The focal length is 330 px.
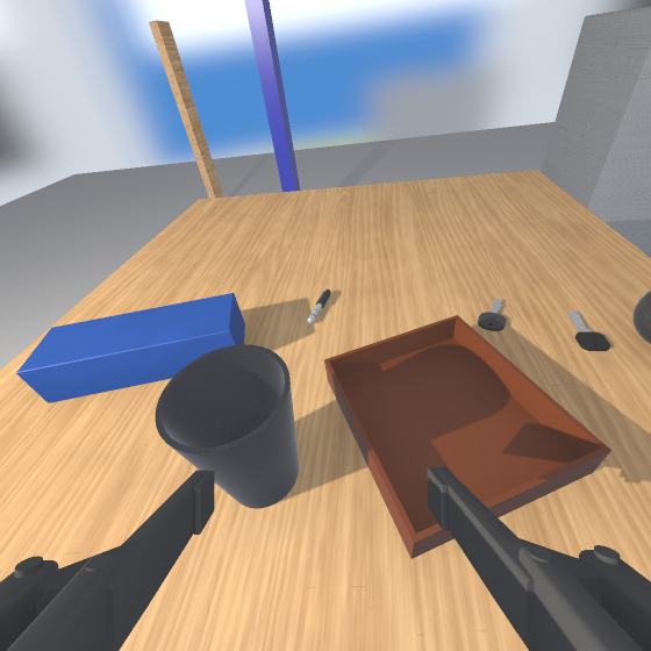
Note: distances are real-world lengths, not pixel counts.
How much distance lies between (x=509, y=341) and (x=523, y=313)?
4.7cm

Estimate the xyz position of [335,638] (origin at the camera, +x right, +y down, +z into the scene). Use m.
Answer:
(0.005, 0.153, 0.160)

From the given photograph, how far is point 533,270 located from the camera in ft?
1.23

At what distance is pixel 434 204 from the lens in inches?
21.98

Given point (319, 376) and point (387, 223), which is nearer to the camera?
point (319, 376)

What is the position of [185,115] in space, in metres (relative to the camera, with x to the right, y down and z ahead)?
(-0.997, -1.494, 2.321)

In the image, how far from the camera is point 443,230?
1.568 feet

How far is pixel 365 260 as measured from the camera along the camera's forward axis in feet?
1.44

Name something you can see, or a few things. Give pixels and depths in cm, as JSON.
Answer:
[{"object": "cup", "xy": [230, 412], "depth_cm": 22.1}, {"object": "key", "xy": [493, 317], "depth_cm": 31.6}, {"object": "block", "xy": [130, 348], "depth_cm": 28.5}, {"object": "tray", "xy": [455, 426], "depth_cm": 23.5}, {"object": "plug", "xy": [320, 305], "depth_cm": 36.1}]

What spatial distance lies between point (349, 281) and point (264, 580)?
0.30 meters

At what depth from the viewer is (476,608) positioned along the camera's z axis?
0.16 metres

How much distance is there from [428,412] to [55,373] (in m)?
0.32

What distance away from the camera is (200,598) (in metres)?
0.18

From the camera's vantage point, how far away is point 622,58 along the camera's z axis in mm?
1219

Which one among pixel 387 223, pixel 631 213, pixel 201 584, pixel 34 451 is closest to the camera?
pixel 201 584

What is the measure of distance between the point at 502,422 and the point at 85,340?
360 mm

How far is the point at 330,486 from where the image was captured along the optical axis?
0.22 metres
